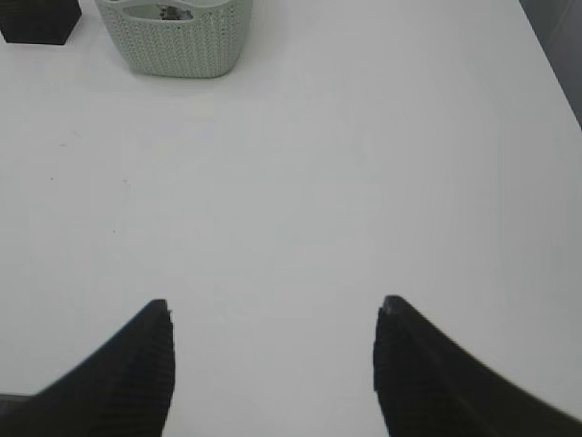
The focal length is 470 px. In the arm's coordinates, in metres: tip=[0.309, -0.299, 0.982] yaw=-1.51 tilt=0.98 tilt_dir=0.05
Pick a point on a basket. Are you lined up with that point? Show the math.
Basket: pixel (180, 43)
Where the gripper would land if it went straight down: (262, 430)
Gap right in the picture ≈ -0.081 m
Gap up in the picture ≈ 0.357 m
Picture right, in the arm's axes = (cos(yaw), sin(yaw)) = (cos(-1.51), sin(-1.51)) = (0.061, -0.998)
Picture up, in the arm's axes = (-sin(yaw), cos(yaw)) = (0.998, 0.061)
Move = gap right × picture right + gap up × picture up = -0.081 × (0.061, -0.998) + 0.357 × (0.998, 0.061) = (0.351, 0.103) m
Goal = tip + move = (0.309, -0.299) + (0.351, 0.103) = (0.660, -0.196) m
Length of the move = √(0.351² + 0.103²) = 0.366 m
Lined up (within 0.02 m)? 0.366 ≥ 0.02, so no
